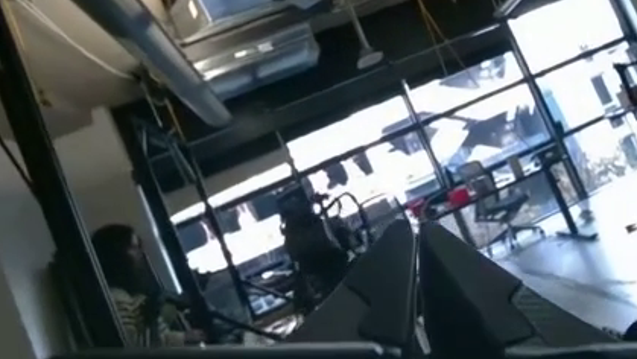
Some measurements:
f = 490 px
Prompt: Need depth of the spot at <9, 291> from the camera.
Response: 400 cm.

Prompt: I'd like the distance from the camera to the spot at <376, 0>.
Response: 487 cm.

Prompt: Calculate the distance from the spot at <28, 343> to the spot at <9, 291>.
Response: 41 cm.

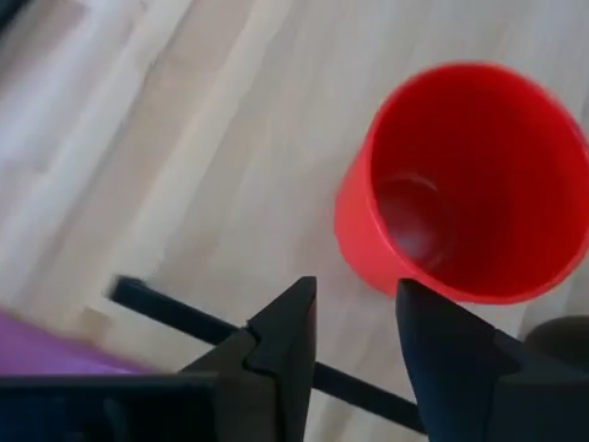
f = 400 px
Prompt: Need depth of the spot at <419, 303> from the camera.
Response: 9 cm.

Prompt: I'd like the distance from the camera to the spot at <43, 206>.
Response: 36 cm.

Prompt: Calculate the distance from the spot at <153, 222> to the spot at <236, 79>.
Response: 16 cm.

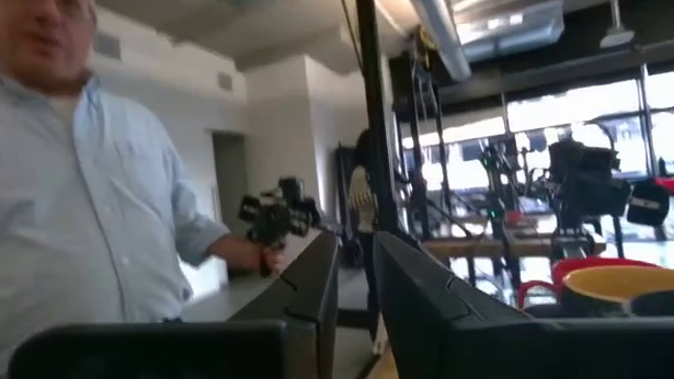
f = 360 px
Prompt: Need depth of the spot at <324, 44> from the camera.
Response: 443 cm.

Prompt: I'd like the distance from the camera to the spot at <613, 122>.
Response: 400 cm.

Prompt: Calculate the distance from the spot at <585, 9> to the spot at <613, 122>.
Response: 131 cm.

